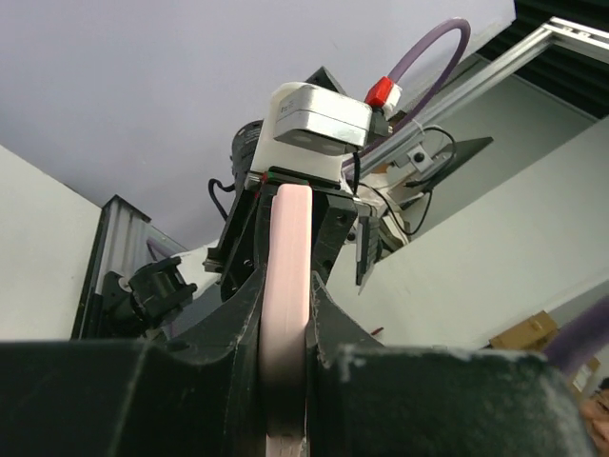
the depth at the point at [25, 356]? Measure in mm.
33 mm
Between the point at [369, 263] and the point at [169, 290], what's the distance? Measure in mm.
452 mm
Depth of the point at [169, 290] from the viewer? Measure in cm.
52.0 cm
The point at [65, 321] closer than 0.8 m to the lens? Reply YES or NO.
YES
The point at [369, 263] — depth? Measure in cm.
82.5 cm
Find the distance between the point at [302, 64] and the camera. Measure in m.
0.741 m
